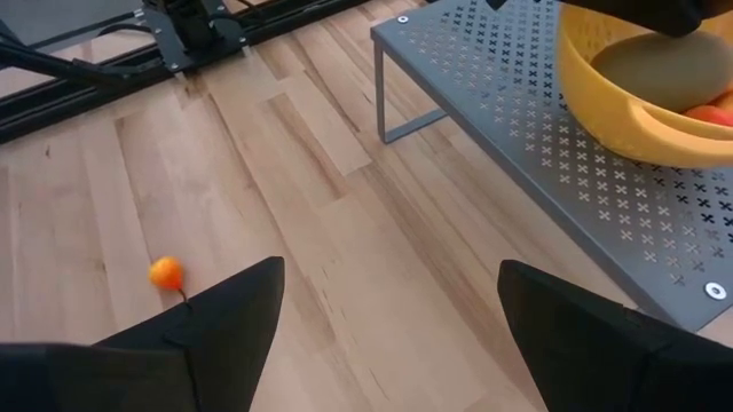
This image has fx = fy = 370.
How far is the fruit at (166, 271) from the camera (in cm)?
37.0
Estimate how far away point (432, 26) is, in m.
0.333
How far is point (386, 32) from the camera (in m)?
0.334
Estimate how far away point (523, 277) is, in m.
0.096
